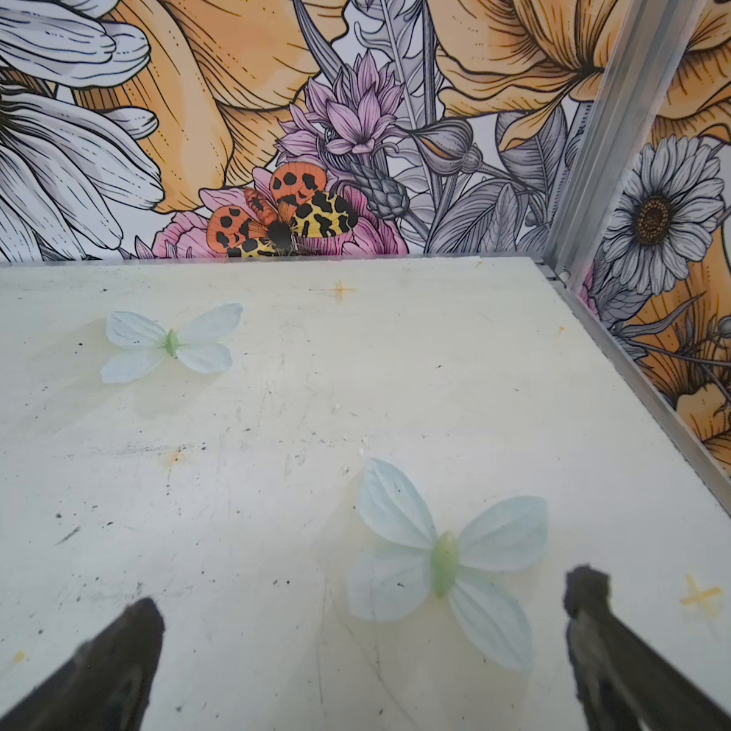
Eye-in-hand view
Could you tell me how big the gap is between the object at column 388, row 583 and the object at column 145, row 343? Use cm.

about 13cm

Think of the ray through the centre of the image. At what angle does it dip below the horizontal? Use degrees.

about 42 degrees

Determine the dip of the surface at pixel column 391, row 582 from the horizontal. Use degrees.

about 1 degree

